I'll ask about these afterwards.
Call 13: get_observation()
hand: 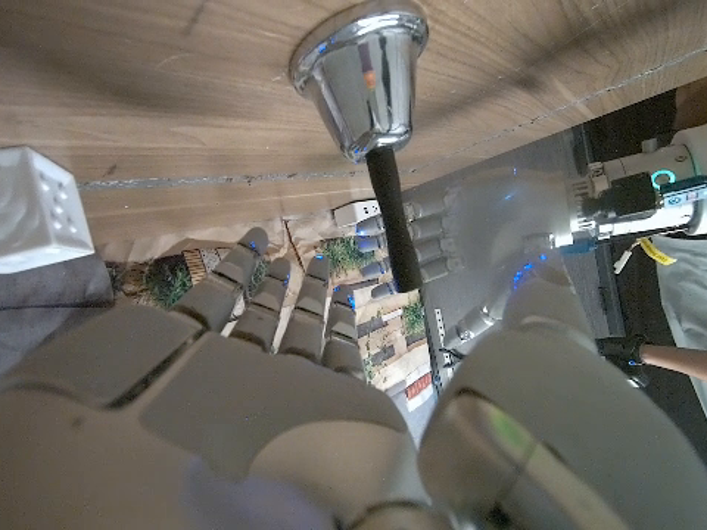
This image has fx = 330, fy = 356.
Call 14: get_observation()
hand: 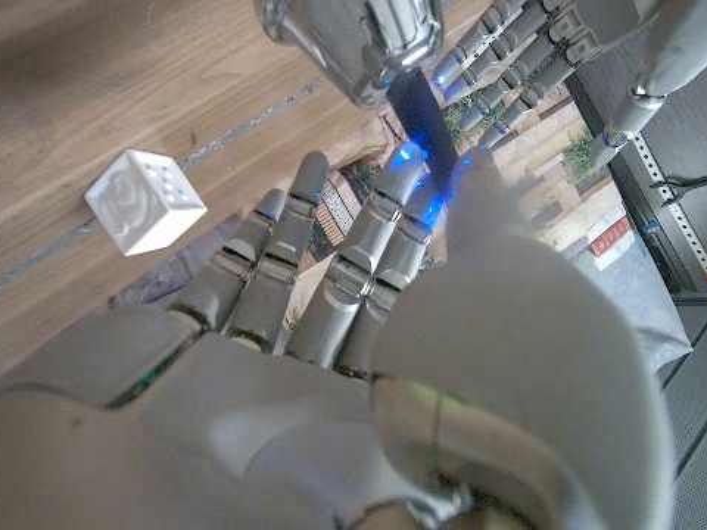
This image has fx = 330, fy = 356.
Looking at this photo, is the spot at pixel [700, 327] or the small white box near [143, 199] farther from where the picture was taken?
The spot at pixel [700, 327] is farther.
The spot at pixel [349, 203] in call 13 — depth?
Its depth is about 774 mm.
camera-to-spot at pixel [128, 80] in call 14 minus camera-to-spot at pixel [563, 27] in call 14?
My estimate is -87 mm.
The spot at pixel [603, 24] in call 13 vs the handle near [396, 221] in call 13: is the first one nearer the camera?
nope
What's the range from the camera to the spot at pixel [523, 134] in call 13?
574 mm from the camera.
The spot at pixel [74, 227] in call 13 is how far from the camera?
Around 193 mm.
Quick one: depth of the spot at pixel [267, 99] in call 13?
Around 198 mm.
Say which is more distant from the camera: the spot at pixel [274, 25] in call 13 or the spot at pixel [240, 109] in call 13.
The spot at pixel [240, 109] in call 13 is further away.
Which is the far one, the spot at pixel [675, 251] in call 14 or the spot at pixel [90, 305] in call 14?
The spot at pixel [675, 251] in call 14 sits farther back.
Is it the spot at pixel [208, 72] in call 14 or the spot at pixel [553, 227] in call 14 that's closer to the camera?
The spot at pixel [208, 72] in call 14 sits closer.
